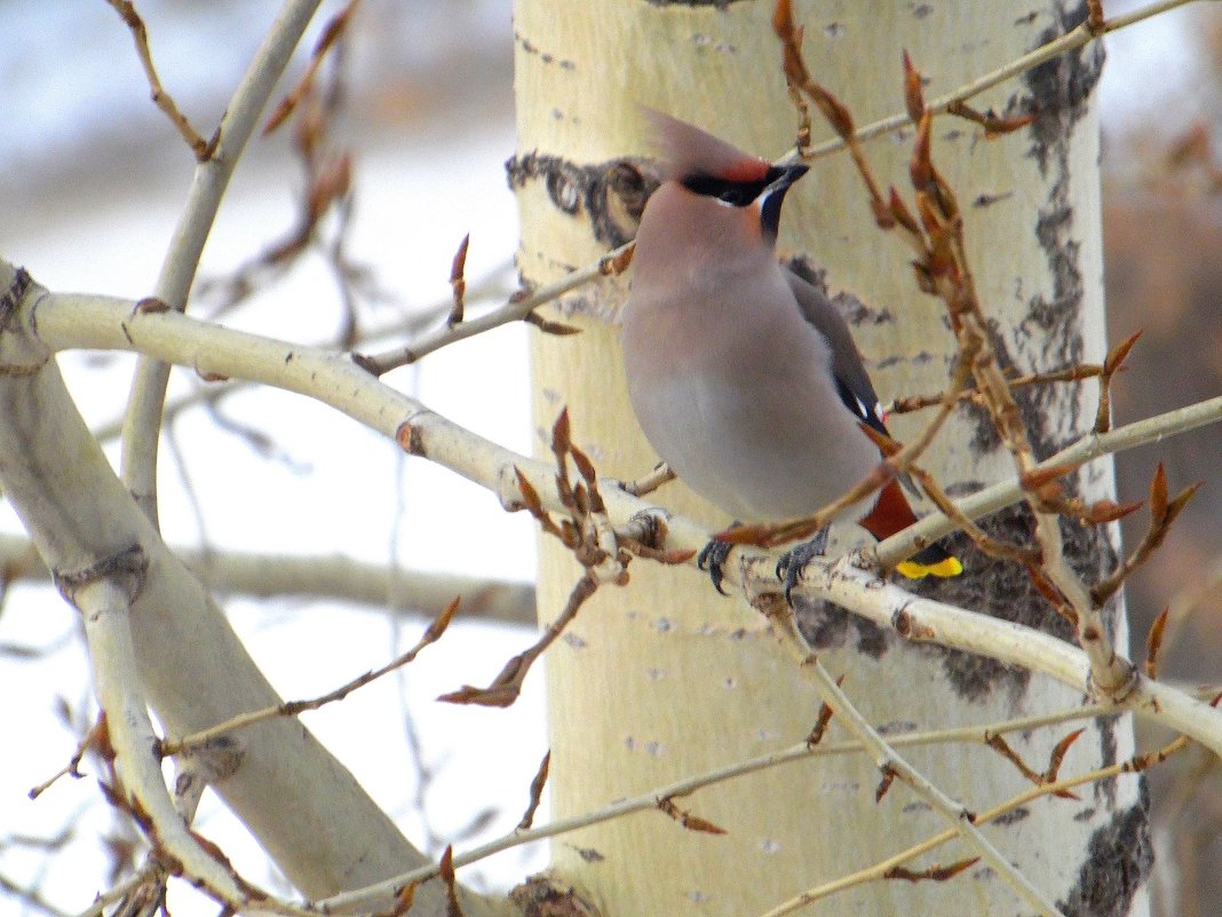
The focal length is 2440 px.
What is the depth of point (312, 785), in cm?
78.3
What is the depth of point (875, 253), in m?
0.77
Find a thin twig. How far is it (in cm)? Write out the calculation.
Location: (317, 701)
Endpoints: (163, 755), (455, 610)
Apparent span = √((455 - 163)² + (755 - 610)²) = 326 px
True span ≈ 9.5 cm
Distance = focal length · true span / apparent span = 2440 · 9.5 / 326 = 71.1 cm
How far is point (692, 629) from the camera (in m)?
0.79
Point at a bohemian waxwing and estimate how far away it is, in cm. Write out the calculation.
Location: (746, 349)
Endpoints: (647, 111), (903, 574)
Apparent span = √((903 - 647)² + (574 - 111)²) = 529 px
True span ≈ 17.9 cm
Distance = focal length · true span / apparent span = 2440 · 17.9 / 529 = 82.6 cm
